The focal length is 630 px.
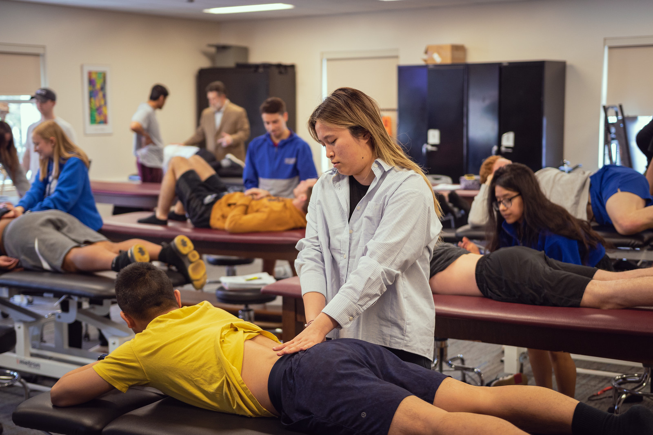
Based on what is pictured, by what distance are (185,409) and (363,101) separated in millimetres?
1007

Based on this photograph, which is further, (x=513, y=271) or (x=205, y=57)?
(x=205, y=57)

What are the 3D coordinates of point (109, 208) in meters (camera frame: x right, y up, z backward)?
(-2.85, 0.11, -8.30)

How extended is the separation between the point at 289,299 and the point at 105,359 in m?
0.99

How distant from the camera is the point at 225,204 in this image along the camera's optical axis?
408 cm

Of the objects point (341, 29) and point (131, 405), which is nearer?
point (131, 405)

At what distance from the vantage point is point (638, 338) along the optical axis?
6.83 ft

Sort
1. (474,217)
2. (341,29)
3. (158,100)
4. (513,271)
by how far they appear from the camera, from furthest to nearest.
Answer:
(341,29) → (158,100) → (474,217) → (513,271)

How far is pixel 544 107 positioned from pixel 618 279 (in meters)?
5.03

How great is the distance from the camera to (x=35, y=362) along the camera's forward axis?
122 inches

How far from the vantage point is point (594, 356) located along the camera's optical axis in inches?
84.3

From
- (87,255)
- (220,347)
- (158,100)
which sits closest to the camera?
(220,347)

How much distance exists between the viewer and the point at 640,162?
679 cm

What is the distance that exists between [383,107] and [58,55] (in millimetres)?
4205

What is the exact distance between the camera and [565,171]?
4.50m

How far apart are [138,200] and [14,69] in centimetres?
339

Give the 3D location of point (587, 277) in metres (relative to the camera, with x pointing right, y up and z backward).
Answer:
(0.99, -0.23, -2.38)

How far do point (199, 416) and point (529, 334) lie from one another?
3.89 ft

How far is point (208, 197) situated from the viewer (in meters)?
4.09

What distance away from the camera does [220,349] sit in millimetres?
1707

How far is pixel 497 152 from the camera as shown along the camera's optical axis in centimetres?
738

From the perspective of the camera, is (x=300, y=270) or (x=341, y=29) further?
(x=341, y=29)

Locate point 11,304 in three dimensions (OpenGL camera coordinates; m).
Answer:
(-1.57, -0.43, -3.13)
